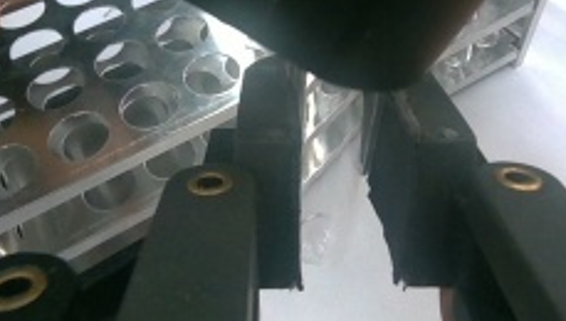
What's the length of the vector from the silver metal rack @ column 142, row 80 to the surface at column 500, row 8?
Answer: 6.2 inches
Straight-line distance, the surface at column 6, row 90 to the surface at column 438, row 235?
Answer: 6.0 inches
What is the true 3D distance from the surface at column 119, row 144 to the surface at column 18, row 95?
Answer: 1.7 inches
The surface at column 448, row 193 or the silver metal rack @ column 142, row 80, which one's closer?
Answer: the surface at column 448, row 193
Is the surface at column 438, row 235 nearer the camera than the surface at column 119, row 144, or is it the reverse?
Answer: the surface at column 438, row 235
